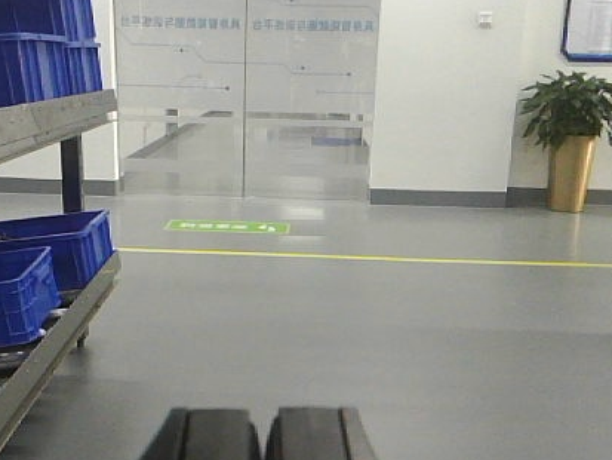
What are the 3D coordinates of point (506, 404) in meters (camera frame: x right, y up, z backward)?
(0.615, -0.539, -2.290)

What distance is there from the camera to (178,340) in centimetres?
266.5

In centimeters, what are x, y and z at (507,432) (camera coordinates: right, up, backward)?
(57.5, -58.1, -212.4)

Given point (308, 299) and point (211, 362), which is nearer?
point (211, 362)

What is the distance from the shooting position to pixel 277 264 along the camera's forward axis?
3649 millimetres

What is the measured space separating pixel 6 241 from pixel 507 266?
2.576 m

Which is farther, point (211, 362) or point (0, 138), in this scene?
point (211, 362)

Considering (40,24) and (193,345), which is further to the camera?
(193,345)

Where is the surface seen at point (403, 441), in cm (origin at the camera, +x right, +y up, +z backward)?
(27.3, -59.1, -204.5)

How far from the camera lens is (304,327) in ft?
9.333

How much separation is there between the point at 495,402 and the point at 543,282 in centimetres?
133.5

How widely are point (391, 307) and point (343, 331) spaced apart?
34.8cm

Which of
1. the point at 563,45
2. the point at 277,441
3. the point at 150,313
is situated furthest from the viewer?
the point at 563,45

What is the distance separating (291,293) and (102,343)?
3.054 ft

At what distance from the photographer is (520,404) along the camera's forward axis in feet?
7.523

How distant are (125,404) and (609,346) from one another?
5.820 feet

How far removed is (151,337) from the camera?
268.7 centimetres

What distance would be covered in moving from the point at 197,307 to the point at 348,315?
24.75 inches

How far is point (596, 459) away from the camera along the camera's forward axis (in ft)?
6.576

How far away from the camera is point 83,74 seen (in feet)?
6.874

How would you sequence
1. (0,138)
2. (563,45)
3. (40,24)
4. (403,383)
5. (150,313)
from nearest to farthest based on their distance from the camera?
(0,138) < (40,24) < (403,383) < (150,313) < (563,45)

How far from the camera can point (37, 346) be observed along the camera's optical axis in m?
1.601

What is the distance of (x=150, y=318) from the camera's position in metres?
2.875
